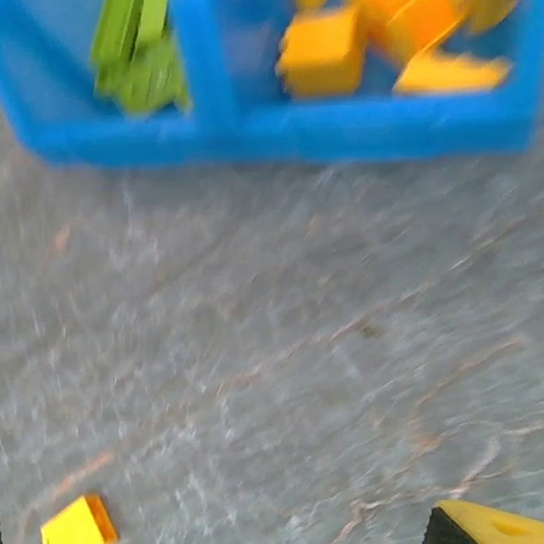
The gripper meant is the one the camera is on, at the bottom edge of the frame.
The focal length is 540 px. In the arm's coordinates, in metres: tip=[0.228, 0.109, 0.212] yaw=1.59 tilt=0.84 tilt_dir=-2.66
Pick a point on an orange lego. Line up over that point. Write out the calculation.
Orange lego: at (320, 62)
Going straight down, the gripper lands at: (387, 490)
Error right in the picture ≈ -0.011 m
Error up in the picture ≈ 0.234 m
Picture right, in the arm's axes = (cos(yaw), sin(yaw)) = (cos(1.59), sin(1.59)) = (-0.019, 1.000)
Picture up, in the arm's axes = (-sin(yaw), cos(yaw)) = (-1.000, -0.019)
Move = error right × picture right + error up × picture up = -0.011 × (-0.019, 1.000) + 0.234 × (-1.000, -0.019) = (-0.234, -0.015) m
Target = tip + move = (0.228, 0.109) + (-0.234, -0.015) = (-0.006, 0.094) m
Length of the move = √((-0.234)² + (-0.015)²) = 0.234 m
Lined up before moving (within 0.02 m)? 0.234 ≥ 0.02, so no
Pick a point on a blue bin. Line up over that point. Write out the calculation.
Blue bin: at (32, 44)
Going straight down, the gripper lands at: (387, 490)
Error right in the picture ≈ -0.186 m
Error up in the picture ≈ 0.279 m
Picture right, in the arm's axes = (cos(yaw), sin(yaw)) = (cos(1.59), sin(1.59)) = (-0.019, 1.000)
Picture up, in the arm's axes = (-sin(yaw), cos(yaw)) = (-1.000, -0.019)
Move = error right × picture right + error up × picture up = -0.186 × (-0.019, 1.000) + 0.279 × (-1.000, -0.019) = (-0.275, -0.191) m
Target = tip + move = (0.228, 0.109) + (-0.275, -0.191) = (-0.047, -0.082) m
Length of the move = √((-0.275)² + (-0.191)²) = 0.335 m
Lined up before moving (within 0.02 m)? 0.335 ≥ 0.02, so no
